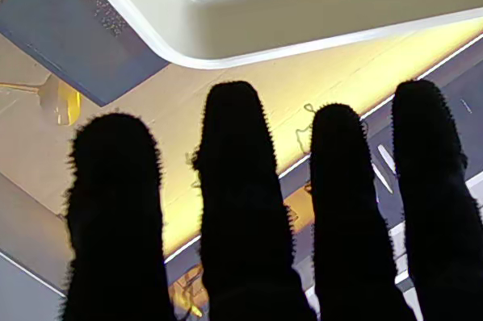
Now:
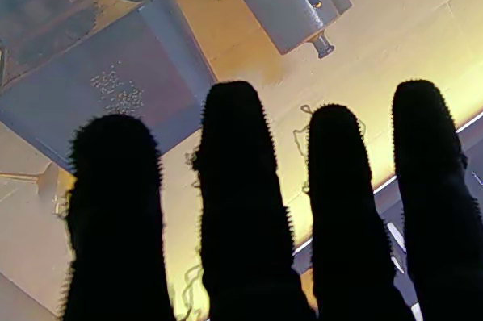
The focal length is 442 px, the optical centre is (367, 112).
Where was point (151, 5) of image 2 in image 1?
out of view
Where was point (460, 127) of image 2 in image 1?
[451, 54]
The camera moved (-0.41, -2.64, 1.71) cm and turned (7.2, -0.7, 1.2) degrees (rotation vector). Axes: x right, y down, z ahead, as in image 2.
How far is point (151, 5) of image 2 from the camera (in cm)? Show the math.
In image 1: out of view, so can't triangulate
Depth by eye ≈ 45.8 cm
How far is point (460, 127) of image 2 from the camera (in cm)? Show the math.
In image 1: (451, 54)
Lens distortion: small
Without the rotation = (451, 54) rotated by (-7.2, 0.7, -1.2) degrees = (455, 108)
Disparity in y = 108 − 127 = -19 px
Pixels from centre = 108 − 112 = -4 px
Depth = (focal length × move down − pixels from centre × move ahead) / disparity = (442 × (-2.64) − (-4) × 1.71) / (-19) = (-1166.88 − (-6.84)) / (-19) = -1160.04 / (-19) = 61.1 cm
